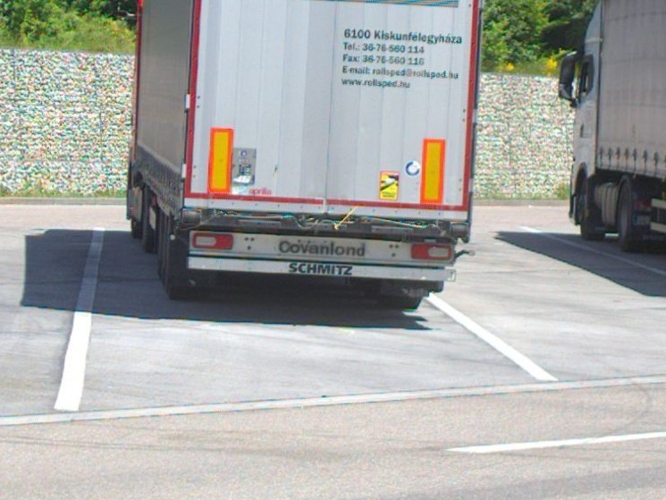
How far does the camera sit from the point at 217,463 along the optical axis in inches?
611

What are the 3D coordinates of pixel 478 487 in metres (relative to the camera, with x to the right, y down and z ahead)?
(0.68, 1.11, 14.46)

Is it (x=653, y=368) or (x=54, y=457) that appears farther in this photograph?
(x=653, y=368)

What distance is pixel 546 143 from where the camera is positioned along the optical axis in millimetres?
65099

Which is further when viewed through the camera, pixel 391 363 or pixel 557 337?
pixel 557 337

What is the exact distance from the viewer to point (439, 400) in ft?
67.5

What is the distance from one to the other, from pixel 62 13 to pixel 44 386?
37844mm

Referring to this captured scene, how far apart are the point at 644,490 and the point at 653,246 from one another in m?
29.2

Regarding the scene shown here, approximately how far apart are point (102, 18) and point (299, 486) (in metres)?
44.5

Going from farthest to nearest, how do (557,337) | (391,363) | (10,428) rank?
(557,337)
(391,363)
(10,428)

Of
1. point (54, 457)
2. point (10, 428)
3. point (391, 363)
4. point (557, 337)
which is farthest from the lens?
point (557, 337)

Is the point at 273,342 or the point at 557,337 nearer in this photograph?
the point at 273,342

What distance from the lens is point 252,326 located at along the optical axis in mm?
26178

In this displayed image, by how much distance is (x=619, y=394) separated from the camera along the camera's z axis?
845 inches

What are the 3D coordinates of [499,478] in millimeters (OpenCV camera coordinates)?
(806, 1102, 14991)

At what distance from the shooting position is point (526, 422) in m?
18.8

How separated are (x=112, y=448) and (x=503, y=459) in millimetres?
2085

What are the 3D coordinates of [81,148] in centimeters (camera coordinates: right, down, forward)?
(-451, -182, 5493)

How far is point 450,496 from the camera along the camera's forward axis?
46.1 feet

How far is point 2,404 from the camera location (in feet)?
63.1

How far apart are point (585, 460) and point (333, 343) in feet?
29.6

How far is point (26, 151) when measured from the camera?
177ft

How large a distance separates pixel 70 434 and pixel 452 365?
21.4 feet
